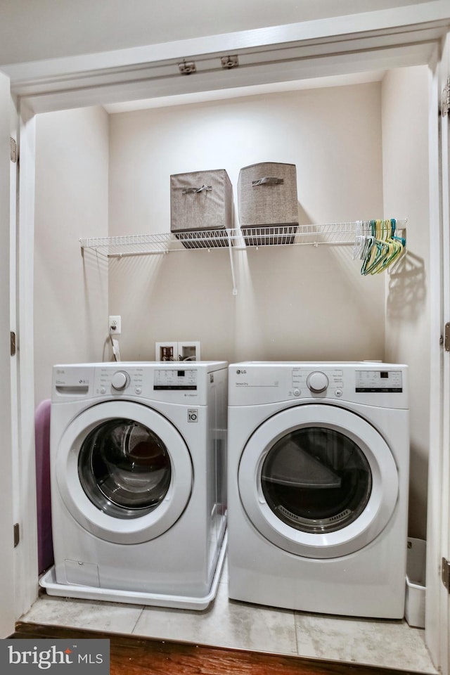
**Question:** If you measured the lg front-load dryer near (318, 486) with a tape, what would you get along its longest side?
**Answer:** Roughly 0.98 meters.

**Question:** If you measured the white appliance tray with a tape, what would you get along its longest side?
**Answer:** Roughly 0.69 meters.

**Question:** If you measured the purple object behind washer with a tape, what would you get along its longest side?
**Answer:** Roughly 0.76 meters.

